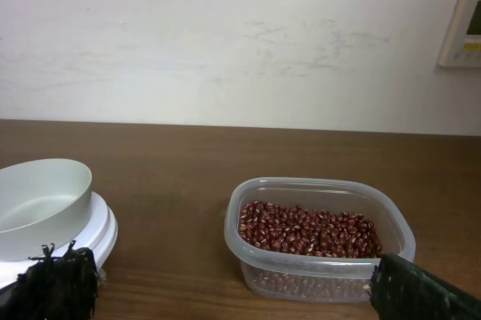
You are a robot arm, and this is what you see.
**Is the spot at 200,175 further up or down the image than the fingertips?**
In the image, the spot at 200,175 appears further up.

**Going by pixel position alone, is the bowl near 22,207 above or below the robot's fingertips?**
The bowl near 22,207 appears above the robot's fingertips in the image.

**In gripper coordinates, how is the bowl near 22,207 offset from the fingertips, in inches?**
The fingertips will meet the bowl near 22,207 after a gripper-frame move of 9.5 inches left, 4.3 inches down and 7.6 inches forward.

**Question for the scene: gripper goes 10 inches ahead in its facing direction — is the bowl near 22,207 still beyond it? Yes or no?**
no

